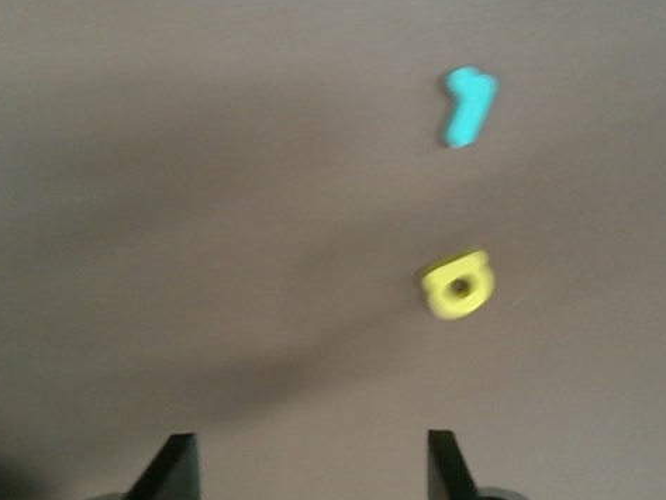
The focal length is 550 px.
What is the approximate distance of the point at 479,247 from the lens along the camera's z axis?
222 millimetres

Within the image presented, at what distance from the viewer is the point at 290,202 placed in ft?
0.668

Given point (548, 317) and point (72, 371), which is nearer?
point (72, 371)

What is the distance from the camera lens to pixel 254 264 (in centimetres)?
21.0

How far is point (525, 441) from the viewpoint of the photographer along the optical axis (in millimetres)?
262

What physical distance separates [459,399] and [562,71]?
14.6 centimetres

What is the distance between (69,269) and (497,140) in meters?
0.167

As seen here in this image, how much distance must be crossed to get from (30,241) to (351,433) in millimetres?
152

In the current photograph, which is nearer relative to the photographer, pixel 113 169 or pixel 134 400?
pixel 113 169

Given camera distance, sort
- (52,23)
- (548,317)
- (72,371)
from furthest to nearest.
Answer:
(548,317) > (72,371) > (52,23)

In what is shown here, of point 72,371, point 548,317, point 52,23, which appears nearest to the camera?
point 52,23

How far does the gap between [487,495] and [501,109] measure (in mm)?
139

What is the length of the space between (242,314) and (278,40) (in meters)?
0.103

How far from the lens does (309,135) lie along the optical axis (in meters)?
0.196

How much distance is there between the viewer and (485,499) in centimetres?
11.5

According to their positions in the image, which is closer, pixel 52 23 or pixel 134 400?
pixel 52 23

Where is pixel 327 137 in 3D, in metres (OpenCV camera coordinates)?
(-0.002, -0.041, 0.197)

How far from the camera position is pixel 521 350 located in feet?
0.796

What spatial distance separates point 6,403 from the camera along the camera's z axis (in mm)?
216

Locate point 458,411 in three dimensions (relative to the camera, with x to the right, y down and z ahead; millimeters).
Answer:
(58, 75, 250)

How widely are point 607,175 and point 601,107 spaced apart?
0.028 m

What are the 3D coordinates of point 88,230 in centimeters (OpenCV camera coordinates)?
(-8.8, -0.7, 19.7)

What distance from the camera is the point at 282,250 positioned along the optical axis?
0.210 m
